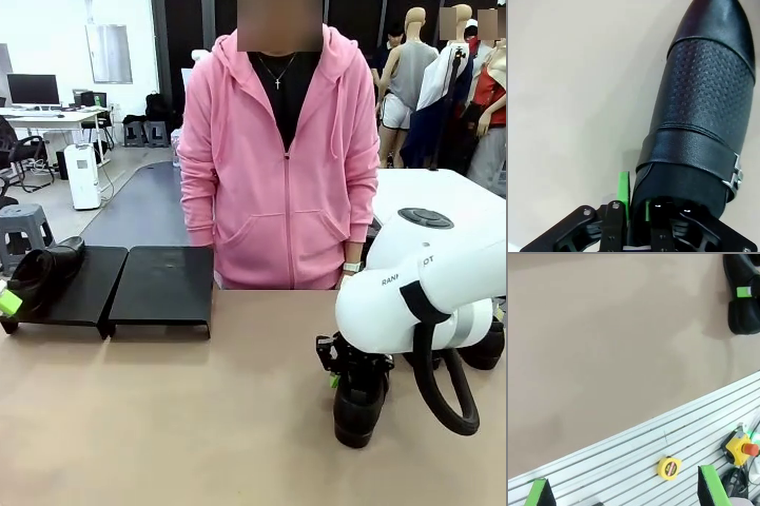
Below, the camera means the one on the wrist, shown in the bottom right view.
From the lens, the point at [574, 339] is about 16.3 inches away.
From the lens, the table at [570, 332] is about 16.2 inches away.
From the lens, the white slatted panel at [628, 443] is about 24.3 inches away.
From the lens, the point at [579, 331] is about 16.4 inches away.
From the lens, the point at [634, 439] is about 24.7 inches away.
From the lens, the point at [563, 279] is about 15.9 inches away.
